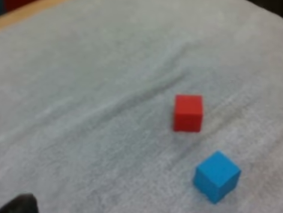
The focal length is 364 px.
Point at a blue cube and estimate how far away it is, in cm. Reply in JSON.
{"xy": [216, 176], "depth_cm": 45.7}
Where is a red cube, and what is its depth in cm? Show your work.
Location: (188, 112)
Endpoints: (187, 131), (189, 94)
Apparent span = √((189 - 187)² + (131 - 94)²) = 37 px
True span ≈ 5.7 cm
Distance from the camera = focal length × true span / apparent span = 364 × 5.7 / 37 = 56.1 cm
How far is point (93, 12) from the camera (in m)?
0.832
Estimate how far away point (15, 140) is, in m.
0.557
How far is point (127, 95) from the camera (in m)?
0.631
